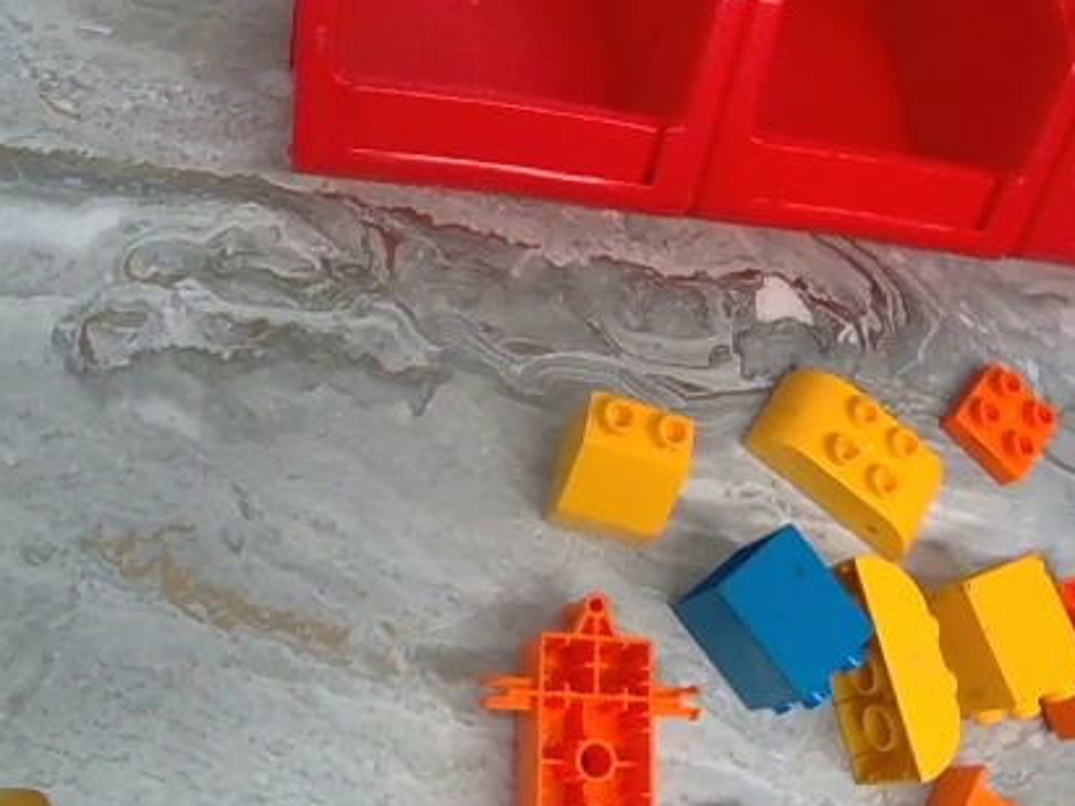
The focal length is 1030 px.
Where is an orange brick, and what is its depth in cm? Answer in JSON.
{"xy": [1003, 425], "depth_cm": 35.3}
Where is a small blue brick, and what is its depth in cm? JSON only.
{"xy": [770, 616], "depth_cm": 27.8}
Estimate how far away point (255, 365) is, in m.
0.289
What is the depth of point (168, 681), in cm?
25.6
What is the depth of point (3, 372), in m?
0.268
